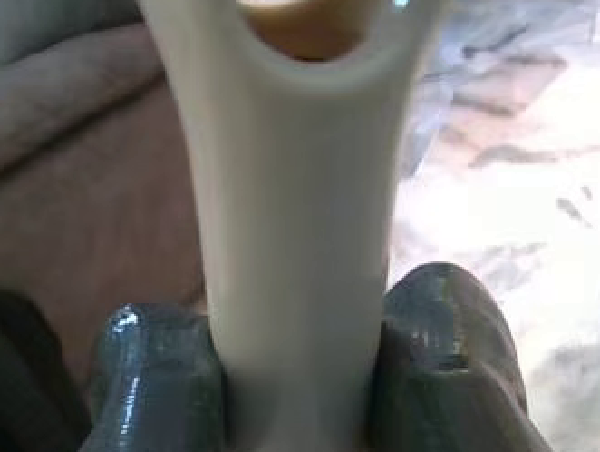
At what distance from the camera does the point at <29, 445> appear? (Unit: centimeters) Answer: 84.9
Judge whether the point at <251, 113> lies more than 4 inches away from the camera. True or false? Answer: False
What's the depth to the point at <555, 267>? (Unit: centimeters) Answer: 131.9
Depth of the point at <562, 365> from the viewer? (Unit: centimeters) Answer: 111.4
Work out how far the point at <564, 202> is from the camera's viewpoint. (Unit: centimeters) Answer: 149.0
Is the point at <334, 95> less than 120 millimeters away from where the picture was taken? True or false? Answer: True
